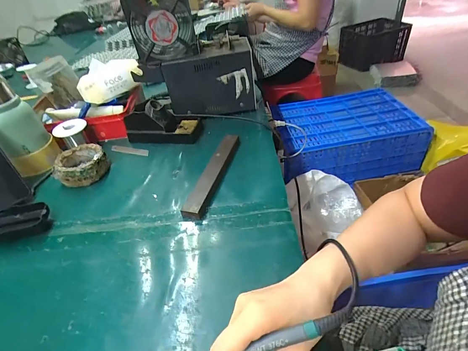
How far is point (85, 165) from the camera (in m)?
0.512
